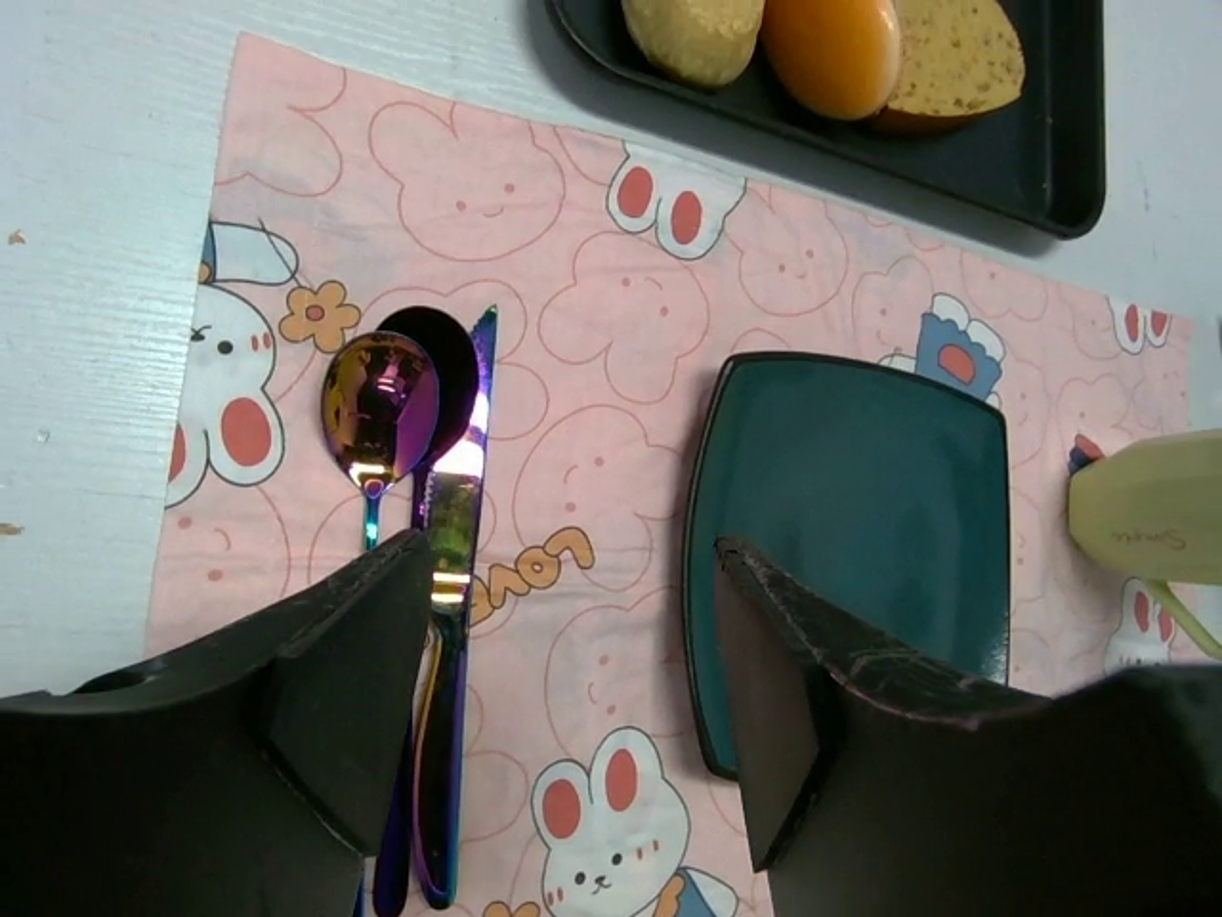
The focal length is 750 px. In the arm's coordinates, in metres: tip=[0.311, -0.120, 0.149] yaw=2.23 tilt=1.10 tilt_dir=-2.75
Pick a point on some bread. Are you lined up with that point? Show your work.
Bread: pixel (697, 39)
Spot straight below the gripper: (416, 561)
Gap right in the picture ≈ 0.095 m
Gap up in the picture ≈ 0.211 m
Picture right, in the arm's axes = (cos(yaw), sin(yaw)) = (cos(2.23), sin(2.23)) = (-0.612, 0.790)
Picture up, in the arm's axes = (-sin(yaw), cos(yaw)) = (-0.790, -0.612)
Move = gap right × picture right + gap up × picture up = 0.095 × (-0.612, 0.790) + 0.211 × (-0.790, -0.612) = (-0.225, -0.054) m
Target = tip + move = (0.311, -0.120) + (-0.225, -0.054) = (0.086, -0.174) m
Distance to move = √((-0.225)² + (-0.054)²) = 0.231 m
Lined up (within 0.02 m)? 0.231 ≥ 0.02, so no
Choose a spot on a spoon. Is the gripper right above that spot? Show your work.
Spoon: pixel (379, 386)
Spot straight below the gripper: (416, 561)
Gap right in the picture ≈ -0.022 m
Gap up in the picture ≈ 0.055 m
Picture right, in the arm's axes = (cos(yaw), sin(yaw)) = (cos(2.23), sin(2.23)) = (-0.612, 0.790)
Picture up, in the arm's axes = (-sin(yaw), cos(yaw)) = (-0.790, -0.612)
Move = gap right × picture right + gap up × picture up = -0.022 × (-0.612, 0.790) + 0.055 × (-0.790, -0.612) = (-0.030, -0.051) m
Target = tip + move = (0.311, -0.120) + (-0.030, -0.051) = (0.281, -0.171) m
Distance to move = √((-0.030)² + (-0.051)²) = 0.059 m
Lined up (within 0.02 m)? 0.059 ≥ 0.02, so no
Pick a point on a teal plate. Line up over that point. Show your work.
Teal plate: pixel (863, 472)
Spot straight below the gripper: (416, 561)
Gap right in the picture ≈ 0.194 m
Gap up in the picture ≈ 0.041 m
Picture right, in the arm's axes = (cos(yaw), sin(yaw)) = (cos(2.23), sin(2.23)) = (-0.612, 0.790)
Picture up, in the arm's axes = (-sin(yaw), cos(yaw)) = (-0.790, -0.612)
Move = gap right × picture right + gap up × picture up = 0.194 × (-0.612, 0.790) + 0.041 × (-0.790, -0.612) = (-0.151, 0.128) m
Target = tip + move = (0.311, -0.120) + (-0.151, 0.128) = (0.160, 0.008) m
Distance to move = √((-0.151)² + 0.128²) = 0.198 m
Lined up to begin with (within 0.02 m)? 0.198 ≥ 0.02, so no
